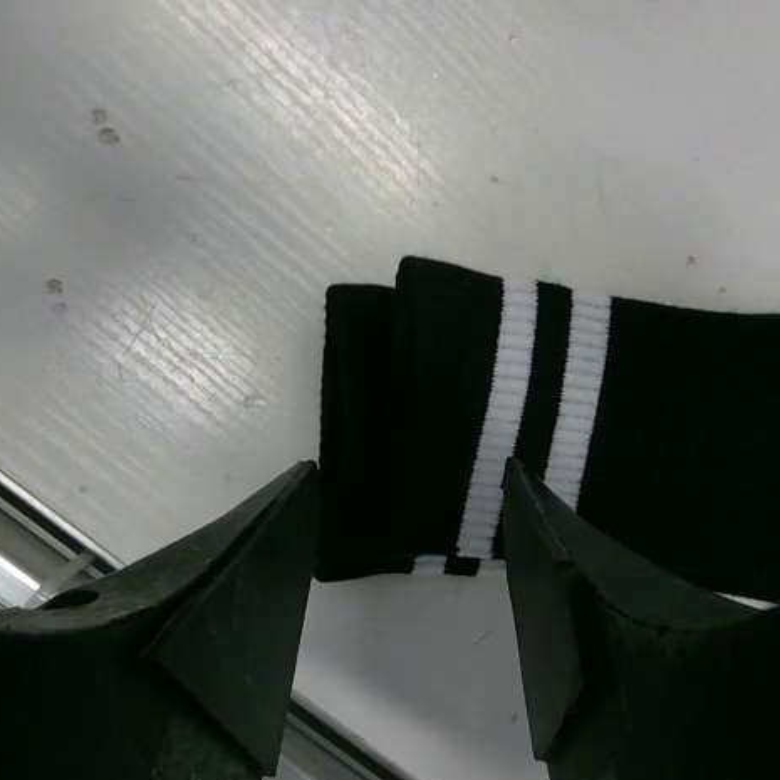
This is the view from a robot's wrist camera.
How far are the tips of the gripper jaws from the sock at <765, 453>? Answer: I estimate 10.0 centimetres.
